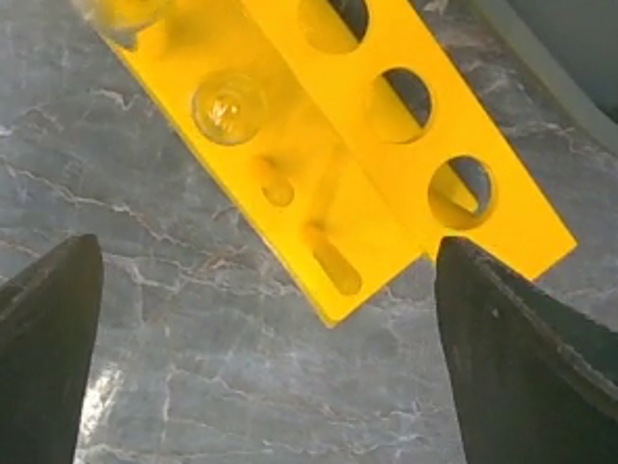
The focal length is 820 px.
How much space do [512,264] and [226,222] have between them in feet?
0.394

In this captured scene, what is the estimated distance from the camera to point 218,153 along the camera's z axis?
1.001 feet

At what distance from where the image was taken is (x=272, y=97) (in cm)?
30.2

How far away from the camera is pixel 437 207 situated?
0.243 meters

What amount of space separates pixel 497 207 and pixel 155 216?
0.449 feet

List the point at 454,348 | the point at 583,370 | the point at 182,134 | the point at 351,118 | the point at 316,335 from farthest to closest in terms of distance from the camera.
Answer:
the point at 316,335
the point at 182,134
the point at 351,118
the point at 454,348
the point at 583,370

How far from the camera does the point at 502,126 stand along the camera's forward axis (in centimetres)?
33.6

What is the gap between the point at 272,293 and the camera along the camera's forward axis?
12.99 inches

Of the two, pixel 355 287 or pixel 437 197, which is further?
pixel 355 287

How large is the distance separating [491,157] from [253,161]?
0.328 feet

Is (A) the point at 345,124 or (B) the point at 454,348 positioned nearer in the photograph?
(B) the point at 454,348

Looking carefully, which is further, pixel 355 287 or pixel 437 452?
pixel 437 452

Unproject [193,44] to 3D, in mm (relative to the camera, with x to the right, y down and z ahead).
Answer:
(-43, -69, 295)

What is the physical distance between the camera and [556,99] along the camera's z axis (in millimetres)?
275

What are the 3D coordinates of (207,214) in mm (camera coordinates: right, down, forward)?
(-40, -7, 320)

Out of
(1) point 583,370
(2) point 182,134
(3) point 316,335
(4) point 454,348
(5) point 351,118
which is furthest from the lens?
(3) point 316,335

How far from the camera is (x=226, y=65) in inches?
11.72

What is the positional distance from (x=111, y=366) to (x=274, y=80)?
0.128 metres

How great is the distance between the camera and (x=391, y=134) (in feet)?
0.963

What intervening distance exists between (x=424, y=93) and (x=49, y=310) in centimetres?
23.4

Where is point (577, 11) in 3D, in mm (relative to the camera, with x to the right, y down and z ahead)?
(110, -90, 330)

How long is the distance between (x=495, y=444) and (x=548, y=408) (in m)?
0.024

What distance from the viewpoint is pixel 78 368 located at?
0.437ft
